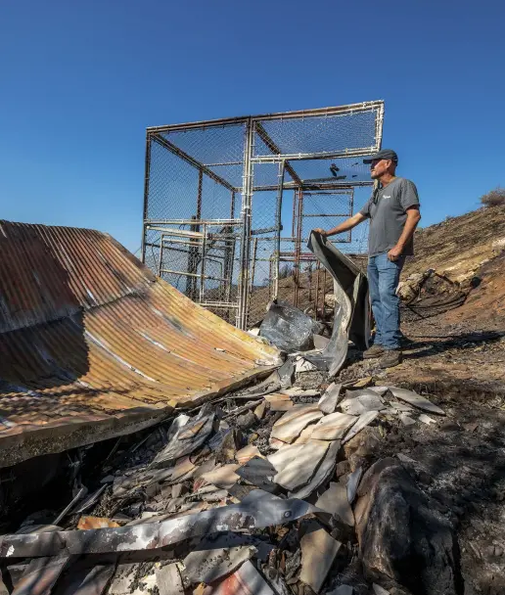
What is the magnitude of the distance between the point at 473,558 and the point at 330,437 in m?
0.94

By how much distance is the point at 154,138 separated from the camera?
7.07 metres

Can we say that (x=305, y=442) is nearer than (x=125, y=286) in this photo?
Yes

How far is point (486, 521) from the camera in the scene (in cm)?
173

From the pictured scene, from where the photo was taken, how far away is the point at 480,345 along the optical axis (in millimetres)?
4735

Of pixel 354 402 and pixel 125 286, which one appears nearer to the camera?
pixel 354 402

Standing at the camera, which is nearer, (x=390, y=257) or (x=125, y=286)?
(x=390, y=257)

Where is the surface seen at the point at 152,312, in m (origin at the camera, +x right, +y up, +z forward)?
(-1.39, -0.21, 5.45)

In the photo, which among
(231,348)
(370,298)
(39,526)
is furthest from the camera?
(231,348)

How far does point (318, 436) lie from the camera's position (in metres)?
2.47

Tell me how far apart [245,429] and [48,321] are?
2.57 m

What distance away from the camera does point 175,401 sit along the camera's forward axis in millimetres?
3627

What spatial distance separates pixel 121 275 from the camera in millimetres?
5668

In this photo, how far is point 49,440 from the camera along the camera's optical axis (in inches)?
103

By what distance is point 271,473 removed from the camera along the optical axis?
7.50 feet

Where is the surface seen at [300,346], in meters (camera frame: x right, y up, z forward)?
(0.70, -0.71, 5.64)

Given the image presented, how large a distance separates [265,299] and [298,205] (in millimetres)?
5213

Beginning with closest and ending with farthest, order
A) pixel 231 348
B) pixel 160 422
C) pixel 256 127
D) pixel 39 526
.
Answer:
1. pixel 39 526
2. pixel 160 422
3. pixel 231 348
4. pixel 256 127

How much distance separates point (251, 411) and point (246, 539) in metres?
1.54

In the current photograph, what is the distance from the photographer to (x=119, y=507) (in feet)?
8.30

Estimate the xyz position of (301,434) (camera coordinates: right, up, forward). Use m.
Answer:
(0.33, -0.92, 2.63)

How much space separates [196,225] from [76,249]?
2655mm

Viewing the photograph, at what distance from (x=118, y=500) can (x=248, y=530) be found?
1.15 meters
